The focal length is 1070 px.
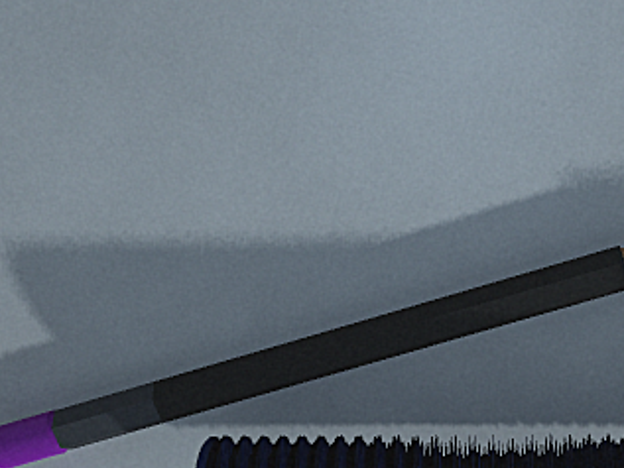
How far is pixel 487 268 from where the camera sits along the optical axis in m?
0.19

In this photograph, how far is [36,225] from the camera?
198mm

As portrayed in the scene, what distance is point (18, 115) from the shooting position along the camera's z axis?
0.635 feet

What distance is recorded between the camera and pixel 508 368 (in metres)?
0.19

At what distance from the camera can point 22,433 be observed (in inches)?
7.93

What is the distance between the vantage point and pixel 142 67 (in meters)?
0.19

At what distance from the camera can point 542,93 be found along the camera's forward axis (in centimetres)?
17.7

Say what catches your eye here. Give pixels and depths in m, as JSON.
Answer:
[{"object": "pencil", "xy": [333, 351], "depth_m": 0.187}]
